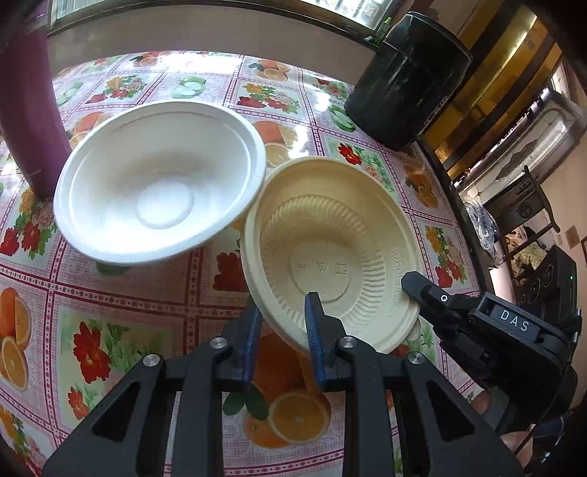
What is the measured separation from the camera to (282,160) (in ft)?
0.770

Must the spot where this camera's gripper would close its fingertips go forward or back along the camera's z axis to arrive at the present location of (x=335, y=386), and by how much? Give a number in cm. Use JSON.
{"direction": "back", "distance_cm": 6.6}

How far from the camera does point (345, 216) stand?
0.189 meters

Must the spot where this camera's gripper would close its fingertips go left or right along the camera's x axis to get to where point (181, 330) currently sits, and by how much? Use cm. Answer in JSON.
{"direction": "left", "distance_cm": 6.6}

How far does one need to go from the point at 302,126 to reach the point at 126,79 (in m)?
0.316

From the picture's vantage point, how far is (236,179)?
0.157 metres

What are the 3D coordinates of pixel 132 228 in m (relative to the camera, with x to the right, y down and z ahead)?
(-0.115, -0.009, 0.147)

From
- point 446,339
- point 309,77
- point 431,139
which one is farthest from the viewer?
point 431,139

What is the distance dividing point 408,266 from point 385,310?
0.133 feet

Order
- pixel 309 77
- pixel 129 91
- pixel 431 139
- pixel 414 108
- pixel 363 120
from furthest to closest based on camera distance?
pixel 431 139 → pixel 309 77 → pixel 363 120 → pixel 414 108 → pixel 129 91

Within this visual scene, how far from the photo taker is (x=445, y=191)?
13.83 inches

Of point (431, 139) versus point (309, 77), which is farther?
point (431, 139)

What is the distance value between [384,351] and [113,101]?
0.418m

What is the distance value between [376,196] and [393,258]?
0.055 m

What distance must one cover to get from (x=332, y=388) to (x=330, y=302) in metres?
0.106

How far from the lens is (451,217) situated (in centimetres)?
31.4

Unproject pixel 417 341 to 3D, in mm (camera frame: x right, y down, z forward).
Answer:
(137, 101, 182)

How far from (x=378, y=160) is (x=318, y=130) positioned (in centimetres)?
10.2

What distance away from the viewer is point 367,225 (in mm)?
188

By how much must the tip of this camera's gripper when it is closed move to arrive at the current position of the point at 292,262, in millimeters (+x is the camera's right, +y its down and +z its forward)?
(8, -18, 40)

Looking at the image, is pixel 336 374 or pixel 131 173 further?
pixel 131 173

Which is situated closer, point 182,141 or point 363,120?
point 182,141

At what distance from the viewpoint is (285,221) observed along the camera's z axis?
172mm

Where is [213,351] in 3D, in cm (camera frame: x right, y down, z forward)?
(-2.4, 3.9, 7.1)

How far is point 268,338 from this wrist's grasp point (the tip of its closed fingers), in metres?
0.038

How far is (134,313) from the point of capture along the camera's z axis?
124mm

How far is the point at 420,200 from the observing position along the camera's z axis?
0.972 feet
